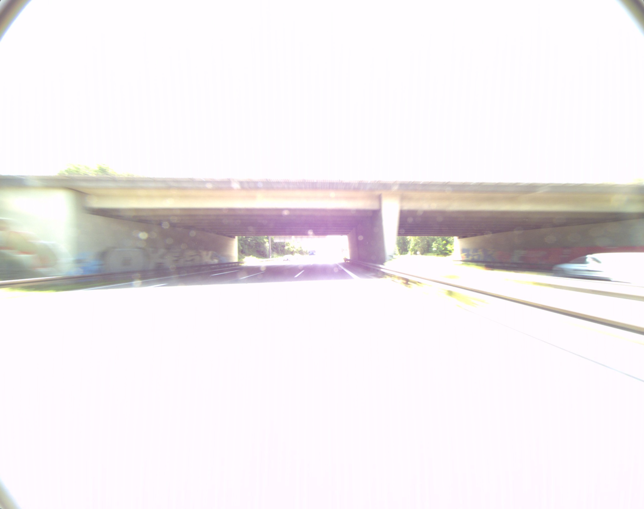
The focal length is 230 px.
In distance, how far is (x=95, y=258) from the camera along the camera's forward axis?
1598 cm

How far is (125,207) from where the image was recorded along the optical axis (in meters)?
15.6

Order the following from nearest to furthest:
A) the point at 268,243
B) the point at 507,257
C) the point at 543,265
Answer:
the point at 543,265, the point at 507,257, the point at 268,243

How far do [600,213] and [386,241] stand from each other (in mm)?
17746

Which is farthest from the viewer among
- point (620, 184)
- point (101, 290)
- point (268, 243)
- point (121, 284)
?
point (268, 243)

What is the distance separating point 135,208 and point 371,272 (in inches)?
700

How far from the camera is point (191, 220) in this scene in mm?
23892

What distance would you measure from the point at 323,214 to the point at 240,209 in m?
6.62

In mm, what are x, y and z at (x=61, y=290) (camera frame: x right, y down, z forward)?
(-14127, 1811, 12209)

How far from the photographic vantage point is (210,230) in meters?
32.7

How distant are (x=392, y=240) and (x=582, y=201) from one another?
50.7 feet

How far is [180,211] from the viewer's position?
18.5 meters

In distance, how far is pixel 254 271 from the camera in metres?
23.9

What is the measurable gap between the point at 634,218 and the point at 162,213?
40.3 metres

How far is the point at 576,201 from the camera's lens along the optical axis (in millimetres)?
17531

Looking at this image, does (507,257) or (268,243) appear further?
(268,243)

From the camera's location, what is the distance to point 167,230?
23.3 m

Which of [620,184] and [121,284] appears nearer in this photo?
[121,284]

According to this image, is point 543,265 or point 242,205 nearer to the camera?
point 242,205

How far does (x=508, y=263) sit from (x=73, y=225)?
4303 cm

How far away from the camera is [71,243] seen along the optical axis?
1450cm

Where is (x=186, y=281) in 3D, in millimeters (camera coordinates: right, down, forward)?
(-9478, 1714, 15667)

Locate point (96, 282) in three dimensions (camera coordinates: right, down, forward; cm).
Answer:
(-1592, 181, 1585)
